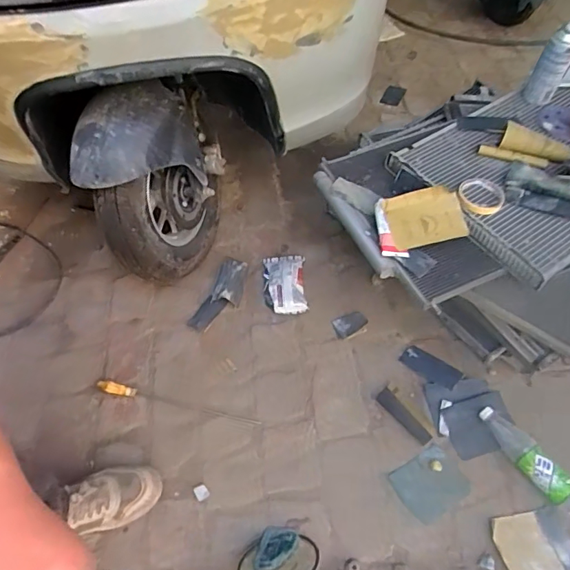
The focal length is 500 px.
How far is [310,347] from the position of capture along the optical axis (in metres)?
1.152

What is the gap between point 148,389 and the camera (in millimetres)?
1111

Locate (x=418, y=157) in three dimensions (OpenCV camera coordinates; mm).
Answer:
(277, -263, 1026)

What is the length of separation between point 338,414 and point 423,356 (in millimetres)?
235

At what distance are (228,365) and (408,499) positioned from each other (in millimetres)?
472

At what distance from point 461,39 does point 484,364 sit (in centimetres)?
132.2

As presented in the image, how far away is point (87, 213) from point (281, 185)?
1.899ft

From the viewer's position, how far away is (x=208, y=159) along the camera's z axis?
1.161 meters

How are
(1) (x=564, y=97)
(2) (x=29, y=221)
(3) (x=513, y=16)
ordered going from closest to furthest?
(1) (x=564, y=97) < (2) (x=29, y=221) < (3) (x=513, y=16)

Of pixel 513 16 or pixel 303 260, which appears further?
pixel 513 16

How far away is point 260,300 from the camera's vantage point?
1.233m

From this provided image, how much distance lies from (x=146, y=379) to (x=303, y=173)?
29.13 inches

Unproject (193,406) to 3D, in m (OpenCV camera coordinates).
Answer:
(-0.202, 0.268, 1.090)

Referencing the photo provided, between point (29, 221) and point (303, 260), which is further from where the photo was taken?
point (29, 221)

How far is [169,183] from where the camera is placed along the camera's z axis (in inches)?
45.22

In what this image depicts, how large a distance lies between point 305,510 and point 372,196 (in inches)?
24.47

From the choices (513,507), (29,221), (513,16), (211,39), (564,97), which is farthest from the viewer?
(513,16)

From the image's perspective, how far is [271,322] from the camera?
47.14 inches

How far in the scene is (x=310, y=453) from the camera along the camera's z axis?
3.343 ft

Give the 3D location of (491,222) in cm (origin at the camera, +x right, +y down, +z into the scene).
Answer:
(38.8, -11.7, 92.8)

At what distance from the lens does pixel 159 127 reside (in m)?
0.995

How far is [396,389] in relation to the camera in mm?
1072
